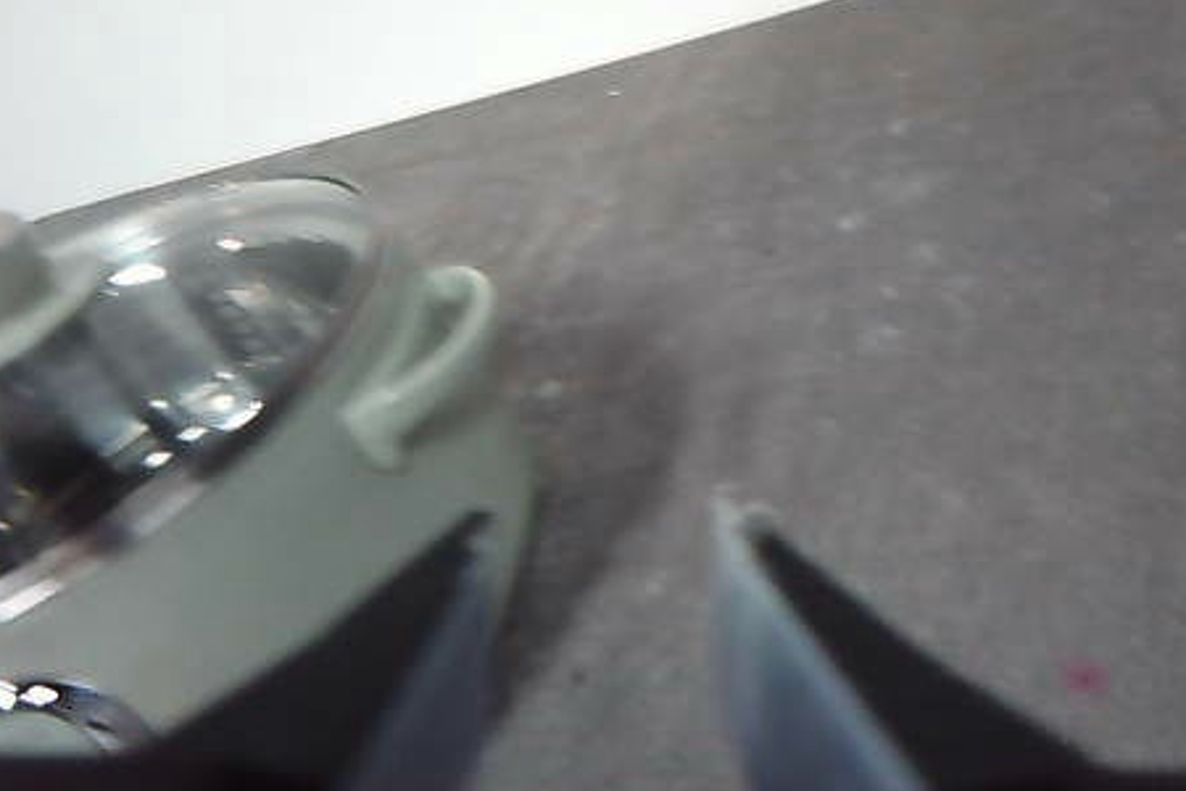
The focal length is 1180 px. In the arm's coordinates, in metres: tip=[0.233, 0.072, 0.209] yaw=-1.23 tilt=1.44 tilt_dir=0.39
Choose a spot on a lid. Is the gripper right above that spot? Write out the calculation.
Lid: pixel (61, 388)
Where the gripper would land: below the picture
Error right in the picture: about -0.265 m
Error up in the picture: about 0.293 m
Picture right, in the arm's axes = (cos(yaw), sin(yaw)) = (cos(-1.23), sin(-1.23)) = (0.334, -0.942)
Picture up, in the arm's axes = (-sin(yaw), cos(yaw)) = (0.942, 0.334)
Move = error right * picture right + error up * picture up = -0.265 * (0.334, -0.942) + 0.293 * (0.942, 0.334) = (0.187, 0.347) m
Goal = tip + move = (0.233, 0.072) + (0.187, 0.347) = (0.420, 0.419) m
Distance to move = sqrt(0.187^2 + 0.347^2) = 0.394 m
Lined up (within 0.02 m)? 0.394 >= 0.02, so no
